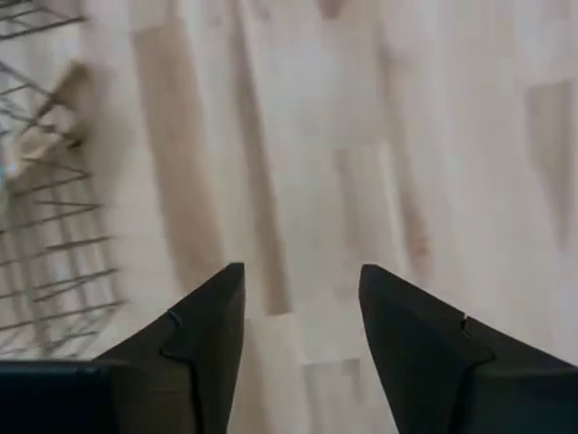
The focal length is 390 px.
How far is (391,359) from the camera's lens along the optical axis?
0.282ft

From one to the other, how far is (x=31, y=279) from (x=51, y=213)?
57 millimetres

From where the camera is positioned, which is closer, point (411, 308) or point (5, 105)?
point (411, 308)

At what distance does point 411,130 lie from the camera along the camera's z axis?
0.939 ft

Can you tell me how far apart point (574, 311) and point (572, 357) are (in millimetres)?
33

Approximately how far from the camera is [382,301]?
89mm

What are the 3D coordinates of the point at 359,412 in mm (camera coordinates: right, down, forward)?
(53, 148, 295)

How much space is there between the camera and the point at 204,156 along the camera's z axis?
0.296m

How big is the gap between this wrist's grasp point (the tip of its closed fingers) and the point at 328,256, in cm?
18.5

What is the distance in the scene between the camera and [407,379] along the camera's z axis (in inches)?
3.12

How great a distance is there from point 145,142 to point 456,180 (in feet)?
0.769

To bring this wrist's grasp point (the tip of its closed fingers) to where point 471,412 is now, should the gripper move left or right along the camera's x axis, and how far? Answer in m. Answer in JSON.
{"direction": "right", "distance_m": 0.024}

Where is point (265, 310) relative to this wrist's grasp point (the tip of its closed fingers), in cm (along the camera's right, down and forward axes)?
(-2.2, 5.1, 18.7)

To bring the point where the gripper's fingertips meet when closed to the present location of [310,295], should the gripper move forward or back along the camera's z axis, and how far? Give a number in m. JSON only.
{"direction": "forward", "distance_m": 0.184}

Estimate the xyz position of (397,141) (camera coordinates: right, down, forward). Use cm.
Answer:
(7.8, -5.4, 28.7)

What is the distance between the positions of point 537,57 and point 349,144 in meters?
0.141

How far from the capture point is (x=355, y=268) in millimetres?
292

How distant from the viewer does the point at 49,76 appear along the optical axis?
30.0 centimetres

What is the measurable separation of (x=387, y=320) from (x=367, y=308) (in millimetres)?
12

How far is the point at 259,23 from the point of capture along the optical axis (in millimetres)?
290

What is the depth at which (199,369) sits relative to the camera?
0.198ft

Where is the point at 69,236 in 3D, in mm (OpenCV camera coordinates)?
(-177, 16, 303)

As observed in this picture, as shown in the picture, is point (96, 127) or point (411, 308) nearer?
point (411, 308)

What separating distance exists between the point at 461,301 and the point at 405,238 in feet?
0.201
